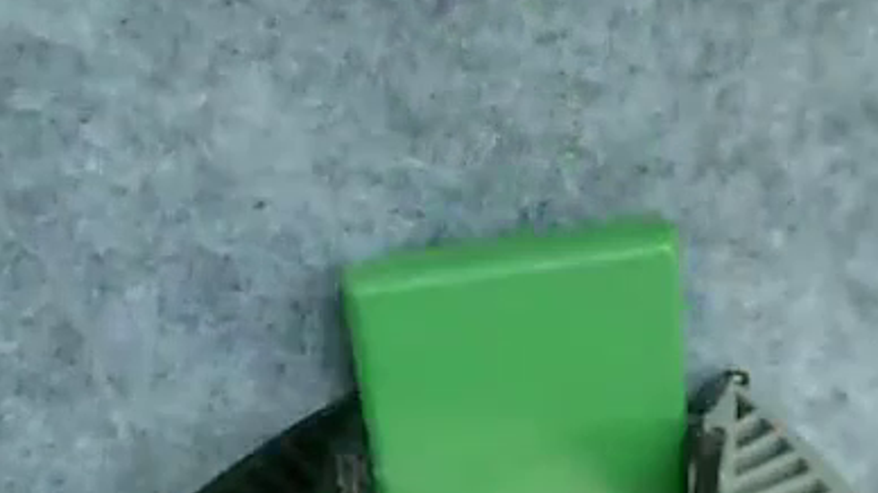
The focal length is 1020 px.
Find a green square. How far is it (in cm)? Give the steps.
Location: (519, 362)
Opposite edges: (366, 418), (681, 367)
Apparent size = sqrt((681 - 366)^2 + (418 - 367)^2) = 319 px
Real size ≈ 3.4 cm
Distance from the camera = focal length * real size / apparent size = 1020 * 3.4 / 319 = 10.9 cm
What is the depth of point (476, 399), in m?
0.11
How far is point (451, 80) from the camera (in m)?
0.11
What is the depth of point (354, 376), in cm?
11.7
